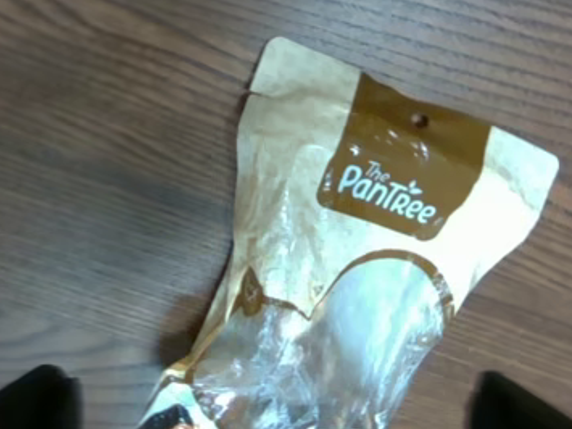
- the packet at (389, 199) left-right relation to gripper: Right.
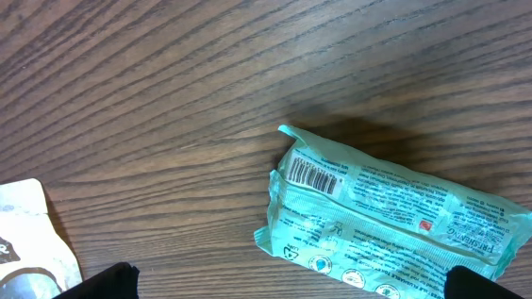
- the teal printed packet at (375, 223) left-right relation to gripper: Right.
